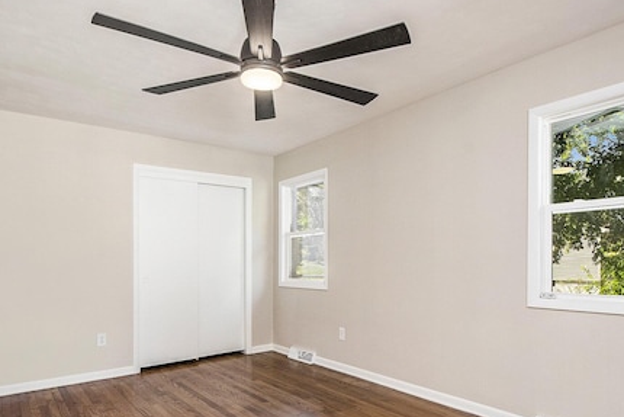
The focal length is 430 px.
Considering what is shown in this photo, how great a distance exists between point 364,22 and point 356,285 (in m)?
2.53

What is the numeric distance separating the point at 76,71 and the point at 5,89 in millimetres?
787

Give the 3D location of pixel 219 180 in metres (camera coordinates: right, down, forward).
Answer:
(-1.09, -0.31, 5.30)

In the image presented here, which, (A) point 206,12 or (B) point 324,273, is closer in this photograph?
(A) point 206,12

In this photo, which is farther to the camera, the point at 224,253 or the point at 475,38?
the point at 224,253

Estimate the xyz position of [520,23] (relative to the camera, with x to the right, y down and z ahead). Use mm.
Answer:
(1239, -1080, 2590)

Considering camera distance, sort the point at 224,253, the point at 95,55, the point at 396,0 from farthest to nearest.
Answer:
the point at 224,253
the point at 95,55
the point at 396,0

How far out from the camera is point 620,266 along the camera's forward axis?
251 cm

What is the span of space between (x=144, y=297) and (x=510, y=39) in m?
4.13

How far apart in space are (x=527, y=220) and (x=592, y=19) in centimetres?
124

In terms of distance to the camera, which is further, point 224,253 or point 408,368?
point 224,253

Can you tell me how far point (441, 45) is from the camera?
2.85 meters

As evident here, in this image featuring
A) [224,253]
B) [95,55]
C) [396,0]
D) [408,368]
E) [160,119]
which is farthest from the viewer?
[224,253]

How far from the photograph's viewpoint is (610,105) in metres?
2.63

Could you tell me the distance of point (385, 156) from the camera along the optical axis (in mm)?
4111

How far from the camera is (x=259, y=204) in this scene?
558 cm

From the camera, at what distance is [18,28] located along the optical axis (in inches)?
110

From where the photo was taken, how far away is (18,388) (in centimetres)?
388

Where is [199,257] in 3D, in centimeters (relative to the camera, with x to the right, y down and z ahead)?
(-131, 60, 512)

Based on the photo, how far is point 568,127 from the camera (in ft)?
9.36

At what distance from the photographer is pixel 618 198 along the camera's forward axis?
2519mm

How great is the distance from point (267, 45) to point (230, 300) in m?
3.72

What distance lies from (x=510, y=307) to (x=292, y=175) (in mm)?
3150
